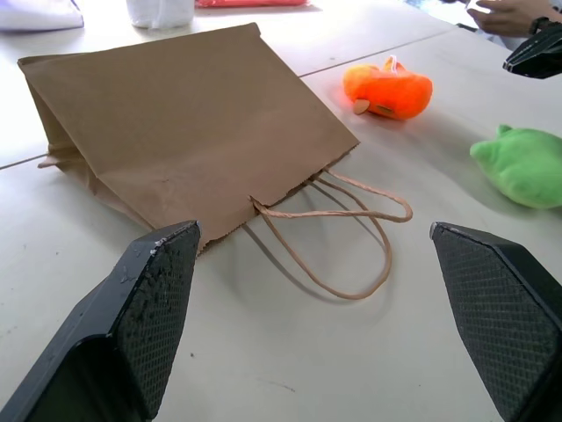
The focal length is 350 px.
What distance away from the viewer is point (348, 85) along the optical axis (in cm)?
37.5

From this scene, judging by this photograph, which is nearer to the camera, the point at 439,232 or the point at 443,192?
the point at 439,232

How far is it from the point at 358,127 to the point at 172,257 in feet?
1.029

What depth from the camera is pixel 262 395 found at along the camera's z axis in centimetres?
17.1

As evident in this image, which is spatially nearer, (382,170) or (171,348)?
(171,348)

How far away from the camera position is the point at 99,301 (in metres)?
0.061

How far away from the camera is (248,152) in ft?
0.847

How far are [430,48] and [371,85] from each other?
0.917ft

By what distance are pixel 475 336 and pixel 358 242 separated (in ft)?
0.569

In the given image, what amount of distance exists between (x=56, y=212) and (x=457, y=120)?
16.00 inches

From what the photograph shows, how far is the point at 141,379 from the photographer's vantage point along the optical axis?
0.063 metres

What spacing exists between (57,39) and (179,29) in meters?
0.138

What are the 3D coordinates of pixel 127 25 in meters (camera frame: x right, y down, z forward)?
(-0.191, -0.238, 0.440)

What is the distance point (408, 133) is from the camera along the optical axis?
1.202ft

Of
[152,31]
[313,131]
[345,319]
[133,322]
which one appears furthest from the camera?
[152,31]

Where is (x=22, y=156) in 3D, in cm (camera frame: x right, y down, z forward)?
(-18.4, -4.1, 25.0)

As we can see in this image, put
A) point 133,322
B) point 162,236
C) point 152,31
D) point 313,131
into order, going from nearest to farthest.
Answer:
1. point 133,322
2. point 162,236
3. point 313,131
4. point 152,31

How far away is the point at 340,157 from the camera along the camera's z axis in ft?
1.042

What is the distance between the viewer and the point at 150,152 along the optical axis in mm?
219

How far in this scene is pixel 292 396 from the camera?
0.570 feet

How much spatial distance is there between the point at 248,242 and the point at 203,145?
74 millimetres

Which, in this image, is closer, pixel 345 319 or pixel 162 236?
pixel 162 236

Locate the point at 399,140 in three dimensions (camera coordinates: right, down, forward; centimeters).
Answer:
(12.3, -7.4, 35.6)
